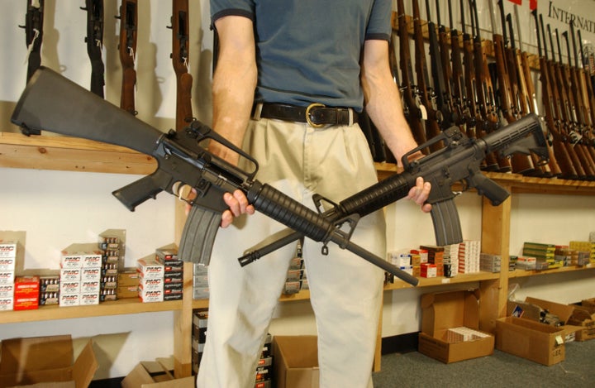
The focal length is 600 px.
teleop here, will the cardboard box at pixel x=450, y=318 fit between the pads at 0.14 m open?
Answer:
Nope
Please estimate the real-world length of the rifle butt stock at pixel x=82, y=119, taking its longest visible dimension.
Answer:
That's around 0.28 m.
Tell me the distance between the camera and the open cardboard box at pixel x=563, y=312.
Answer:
About 2.54 m from the camera.
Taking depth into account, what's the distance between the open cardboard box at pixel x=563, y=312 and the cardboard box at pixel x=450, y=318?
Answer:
I'd say 0.49 m.
